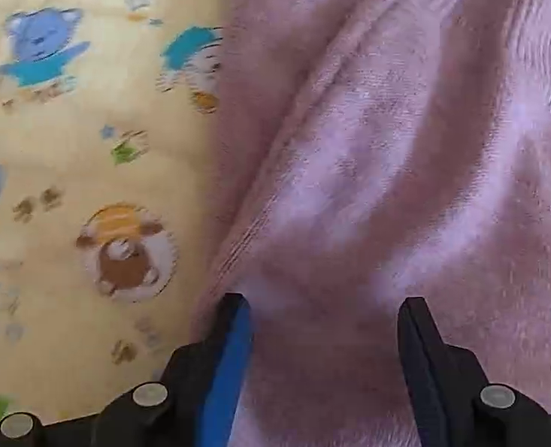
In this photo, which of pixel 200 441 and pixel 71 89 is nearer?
pixel 200 441

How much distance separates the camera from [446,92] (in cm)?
14.4

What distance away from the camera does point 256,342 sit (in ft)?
0.400

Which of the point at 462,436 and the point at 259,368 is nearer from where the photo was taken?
the point at 462,436

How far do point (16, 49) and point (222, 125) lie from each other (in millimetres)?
81

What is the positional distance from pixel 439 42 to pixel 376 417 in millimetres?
126

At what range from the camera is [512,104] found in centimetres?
14.3

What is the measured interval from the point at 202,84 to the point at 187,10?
0.105 ft

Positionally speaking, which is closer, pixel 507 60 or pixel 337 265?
pixel 337 265

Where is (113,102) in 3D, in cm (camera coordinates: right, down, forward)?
(-5.4, -3.9, 14.3)

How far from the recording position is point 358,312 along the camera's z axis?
0.404ft

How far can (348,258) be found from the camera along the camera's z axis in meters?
0.125

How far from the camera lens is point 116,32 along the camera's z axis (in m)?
0.146

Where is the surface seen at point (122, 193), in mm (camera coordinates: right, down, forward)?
(-48, -9, 140)

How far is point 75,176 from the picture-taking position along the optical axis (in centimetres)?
13.8

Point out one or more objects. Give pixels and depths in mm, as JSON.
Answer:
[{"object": "pink sweater", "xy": [484, 210], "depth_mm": 134}]

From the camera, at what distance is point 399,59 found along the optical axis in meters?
0.139
